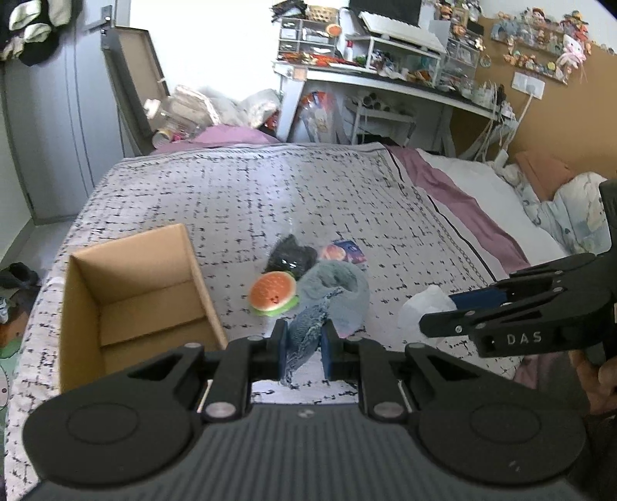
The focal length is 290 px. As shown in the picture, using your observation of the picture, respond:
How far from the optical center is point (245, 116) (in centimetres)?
85.3

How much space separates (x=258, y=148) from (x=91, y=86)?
0.90 metres

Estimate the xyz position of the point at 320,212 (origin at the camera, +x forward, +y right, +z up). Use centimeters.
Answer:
(48.5, 2.6, 7.7)

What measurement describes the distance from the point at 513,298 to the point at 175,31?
4.160 feet

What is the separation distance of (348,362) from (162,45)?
4.107 ft

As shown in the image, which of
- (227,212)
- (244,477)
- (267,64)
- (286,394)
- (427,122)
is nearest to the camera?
(244,477)

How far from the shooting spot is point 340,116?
3.481 feet

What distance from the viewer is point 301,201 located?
0.51 meters

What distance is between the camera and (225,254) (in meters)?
0.40

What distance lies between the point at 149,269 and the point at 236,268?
0.12m

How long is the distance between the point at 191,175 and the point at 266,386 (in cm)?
47.5

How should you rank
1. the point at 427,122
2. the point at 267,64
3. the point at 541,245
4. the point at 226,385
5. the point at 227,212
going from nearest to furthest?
1. the point at 226,385
2. the point at 227,212
3. the point at 541,245
4. the point at 267,64
5. the point at 427,122

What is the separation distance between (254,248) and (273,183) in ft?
0.67

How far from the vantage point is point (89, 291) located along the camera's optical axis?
0.916ft

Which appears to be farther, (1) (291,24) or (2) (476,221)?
(1) (291,24)

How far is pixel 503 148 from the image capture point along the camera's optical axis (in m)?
0.90

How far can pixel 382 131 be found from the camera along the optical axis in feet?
3.91

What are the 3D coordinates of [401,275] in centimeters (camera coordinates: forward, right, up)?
(39.2, 13.6, -2.6)

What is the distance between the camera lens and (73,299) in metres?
0.23

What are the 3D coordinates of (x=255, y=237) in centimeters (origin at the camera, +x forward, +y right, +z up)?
(42.9, -7.6, 3.0)

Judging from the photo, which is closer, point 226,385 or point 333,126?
point 226,385

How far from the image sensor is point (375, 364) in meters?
0.08

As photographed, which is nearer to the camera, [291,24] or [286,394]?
[286,394]
